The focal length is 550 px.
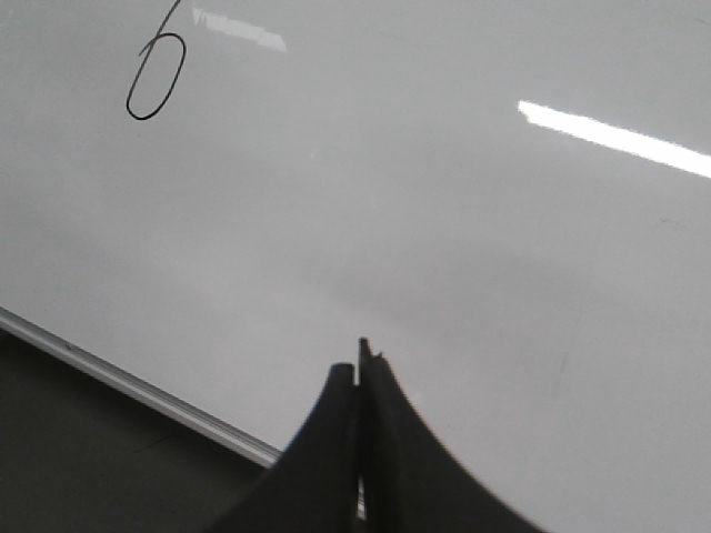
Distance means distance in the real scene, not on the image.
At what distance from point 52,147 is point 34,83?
50mm

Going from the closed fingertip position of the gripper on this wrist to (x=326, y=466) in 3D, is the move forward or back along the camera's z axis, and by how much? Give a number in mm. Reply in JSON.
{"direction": "back", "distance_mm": 41}

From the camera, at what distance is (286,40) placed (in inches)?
13.94

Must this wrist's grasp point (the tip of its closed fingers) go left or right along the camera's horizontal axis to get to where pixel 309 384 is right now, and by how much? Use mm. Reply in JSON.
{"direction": "left", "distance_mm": 34}

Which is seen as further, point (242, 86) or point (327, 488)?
point (242, 86)

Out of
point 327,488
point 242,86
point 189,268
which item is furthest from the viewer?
point 189,268

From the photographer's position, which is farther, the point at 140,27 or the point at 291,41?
the point at 140,27

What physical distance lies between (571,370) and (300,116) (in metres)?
0.232

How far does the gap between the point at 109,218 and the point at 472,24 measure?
0.300 meters

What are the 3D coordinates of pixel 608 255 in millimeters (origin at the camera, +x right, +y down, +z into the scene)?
(145, 1, 311)

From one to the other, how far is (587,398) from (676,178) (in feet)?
0.444

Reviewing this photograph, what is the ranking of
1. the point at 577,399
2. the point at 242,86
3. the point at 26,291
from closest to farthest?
the point at 577,399
the point at 242,86
the point at 26,291

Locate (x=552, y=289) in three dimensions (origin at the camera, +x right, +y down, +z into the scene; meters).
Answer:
(0.119, 0.021, 0.325)

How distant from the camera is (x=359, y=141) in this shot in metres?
0.349

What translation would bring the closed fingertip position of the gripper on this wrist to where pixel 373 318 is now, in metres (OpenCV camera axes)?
(0.012, 0.012, 0.251)

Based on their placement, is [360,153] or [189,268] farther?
[189,268]

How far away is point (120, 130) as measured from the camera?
0.411 meters

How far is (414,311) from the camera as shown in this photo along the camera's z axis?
14.05 inches

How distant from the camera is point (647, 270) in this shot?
12.06 inches

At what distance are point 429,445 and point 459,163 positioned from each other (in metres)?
0.269

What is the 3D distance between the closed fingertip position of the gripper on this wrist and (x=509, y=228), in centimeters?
23.4

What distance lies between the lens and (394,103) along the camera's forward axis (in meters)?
0.337

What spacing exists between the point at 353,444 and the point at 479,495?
2.1 centimetres

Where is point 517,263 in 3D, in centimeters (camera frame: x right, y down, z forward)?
(9.9, 0.6, 32.9)

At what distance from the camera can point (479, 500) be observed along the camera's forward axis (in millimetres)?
67

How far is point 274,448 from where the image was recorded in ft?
1.361

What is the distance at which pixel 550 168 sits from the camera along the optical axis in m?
0.314
